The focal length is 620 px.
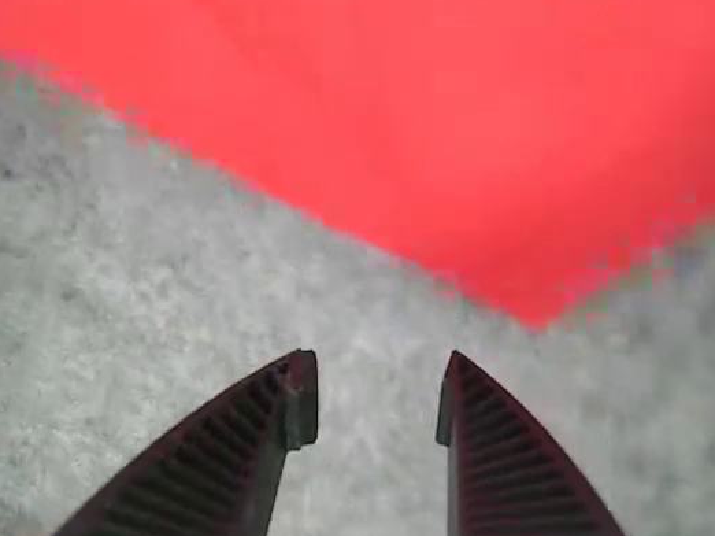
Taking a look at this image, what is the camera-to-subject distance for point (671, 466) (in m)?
0.192

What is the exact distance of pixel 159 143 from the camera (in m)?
0.152

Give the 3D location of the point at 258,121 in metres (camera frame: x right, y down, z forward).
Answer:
(-0.024, -0.035, 0.149)

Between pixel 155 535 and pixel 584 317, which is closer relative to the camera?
pixel 155 535

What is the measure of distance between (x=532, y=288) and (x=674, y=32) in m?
0.068

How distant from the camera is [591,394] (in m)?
0.180

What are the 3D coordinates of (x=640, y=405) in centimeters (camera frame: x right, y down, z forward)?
(8.3, 4.0, 18.1)

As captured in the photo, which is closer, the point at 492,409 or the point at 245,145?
the point at 492,409

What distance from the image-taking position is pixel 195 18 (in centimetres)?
13.8

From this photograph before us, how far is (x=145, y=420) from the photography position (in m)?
0.196

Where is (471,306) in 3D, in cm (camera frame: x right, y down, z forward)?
(3.1, 1.0, 16.8)

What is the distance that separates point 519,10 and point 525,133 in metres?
0.027

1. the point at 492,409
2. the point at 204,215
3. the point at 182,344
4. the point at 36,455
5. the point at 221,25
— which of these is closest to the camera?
the point at 492,409

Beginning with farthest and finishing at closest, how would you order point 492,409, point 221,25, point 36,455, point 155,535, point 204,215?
1. point 36,455
2. point 204,215
3. point 221,25
4. point 492,409
5. point 155,535

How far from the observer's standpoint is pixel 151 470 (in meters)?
0.092

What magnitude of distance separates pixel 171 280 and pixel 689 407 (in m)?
0.153

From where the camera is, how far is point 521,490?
0.090m

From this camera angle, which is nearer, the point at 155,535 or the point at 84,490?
the point at 155,535

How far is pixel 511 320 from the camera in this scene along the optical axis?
0.557 feet

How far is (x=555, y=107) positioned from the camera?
143 mm

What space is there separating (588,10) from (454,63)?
30 millimetres

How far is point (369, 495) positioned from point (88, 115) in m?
0.143

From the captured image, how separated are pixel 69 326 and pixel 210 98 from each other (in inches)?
3.26
